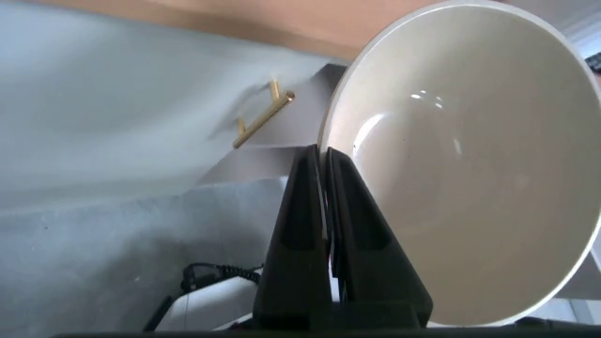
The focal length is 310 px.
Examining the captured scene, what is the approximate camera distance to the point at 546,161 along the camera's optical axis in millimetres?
156

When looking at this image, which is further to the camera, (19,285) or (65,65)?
(19,285)

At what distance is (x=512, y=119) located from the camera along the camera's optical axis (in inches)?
6.33

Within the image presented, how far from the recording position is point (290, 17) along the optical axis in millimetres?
201

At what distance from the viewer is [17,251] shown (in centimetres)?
66.5

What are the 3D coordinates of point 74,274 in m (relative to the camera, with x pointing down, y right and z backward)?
(0.244, -0.533, -0.716)

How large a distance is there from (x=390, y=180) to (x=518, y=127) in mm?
73

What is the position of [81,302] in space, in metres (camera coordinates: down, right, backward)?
(0.311, -0.517, -0.715)

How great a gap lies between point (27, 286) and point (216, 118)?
66.6 centimetres

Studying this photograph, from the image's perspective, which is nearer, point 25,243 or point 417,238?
point 417,238

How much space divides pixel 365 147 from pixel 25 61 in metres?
0.207

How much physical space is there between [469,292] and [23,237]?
88.1cm

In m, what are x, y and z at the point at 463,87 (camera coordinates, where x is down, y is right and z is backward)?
(-0.045, 0.088, -0.162)

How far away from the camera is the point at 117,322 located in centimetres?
74.9

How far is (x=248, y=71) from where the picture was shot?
273mm

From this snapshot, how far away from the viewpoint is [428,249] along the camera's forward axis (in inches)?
6.46

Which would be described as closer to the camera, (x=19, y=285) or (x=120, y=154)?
(x=120, y=154)

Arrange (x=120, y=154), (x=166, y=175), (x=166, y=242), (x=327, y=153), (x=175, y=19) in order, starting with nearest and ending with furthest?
(x=327, y=153)
(x=175, y=19)
(x=120, y=154)
(x=166, y=175)
(x=166, y=242)

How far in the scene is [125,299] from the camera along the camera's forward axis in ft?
2.511

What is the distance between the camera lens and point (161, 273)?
0.820m

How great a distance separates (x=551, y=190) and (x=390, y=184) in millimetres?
81

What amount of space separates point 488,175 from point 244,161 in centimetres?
76.7

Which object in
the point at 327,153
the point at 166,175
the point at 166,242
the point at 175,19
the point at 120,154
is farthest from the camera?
the point at 166,242
